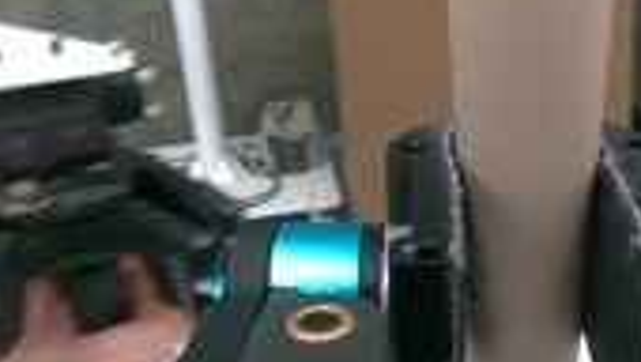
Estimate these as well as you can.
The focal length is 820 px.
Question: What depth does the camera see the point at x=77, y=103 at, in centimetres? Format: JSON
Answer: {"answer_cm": 31.1}

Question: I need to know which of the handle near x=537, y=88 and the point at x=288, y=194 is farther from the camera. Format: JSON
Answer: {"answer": "point at x=288, y=194"}

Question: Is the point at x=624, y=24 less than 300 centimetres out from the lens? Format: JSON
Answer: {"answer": true}

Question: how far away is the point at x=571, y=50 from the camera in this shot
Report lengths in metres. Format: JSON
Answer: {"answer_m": 0.079}

